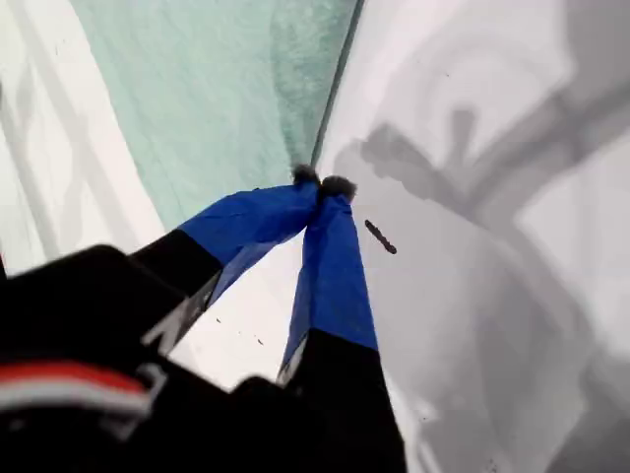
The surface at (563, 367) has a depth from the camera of 5.1 in.
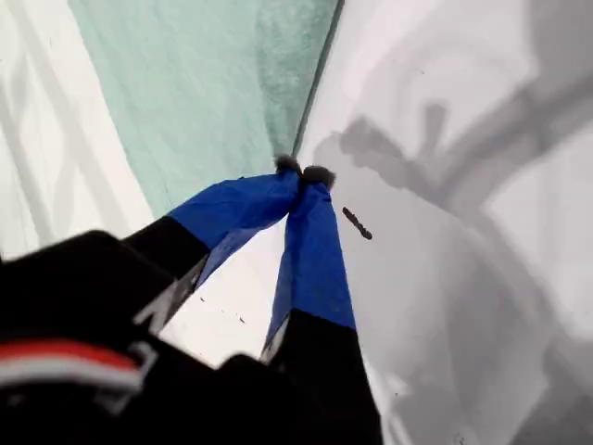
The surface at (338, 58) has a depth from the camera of 6.0 in.
